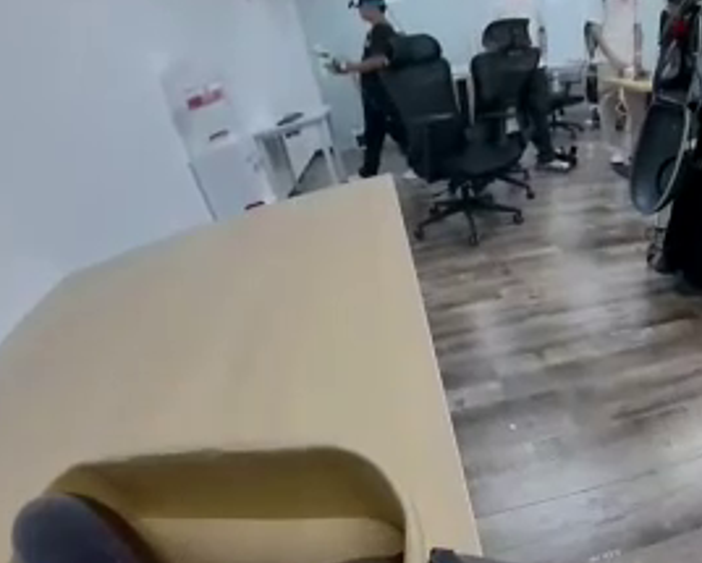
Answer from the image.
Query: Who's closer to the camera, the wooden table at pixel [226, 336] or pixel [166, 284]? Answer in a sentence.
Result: Comparing the wooden table at pixel [226, 336] and pixel [166, 284], the smaller distance from the camera belongs to the wooden table at pixel [226, 336].
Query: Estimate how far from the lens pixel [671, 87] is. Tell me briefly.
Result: The camera is separated from pixel [671, 87] by 102.0 centimeters.
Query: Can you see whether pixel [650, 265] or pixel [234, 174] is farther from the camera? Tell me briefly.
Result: For pixel [650, 265] versus pixel [234, 174], the deeper object is pixel [234, 174].
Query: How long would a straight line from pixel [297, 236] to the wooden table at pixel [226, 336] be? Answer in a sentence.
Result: The wooden table at pixel [226, 336] lies at a distance from pixel [297, 236] of about 28.1 centimeters.
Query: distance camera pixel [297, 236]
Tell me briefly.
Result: In camera coordinates, pixel [297, 236] has a depth of 72.6 centimeters.
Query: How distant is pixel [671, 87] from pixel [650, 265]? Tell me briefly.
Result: Straight-line distance, pixel [650, 265] to pixel [671, 87]: 78.6 centimeters.
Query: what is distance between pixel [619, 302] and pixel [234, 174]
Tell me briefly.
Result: The straight-line distance between pixel [619, 302] and pixel [234, 174] is 185.8 centimeters.
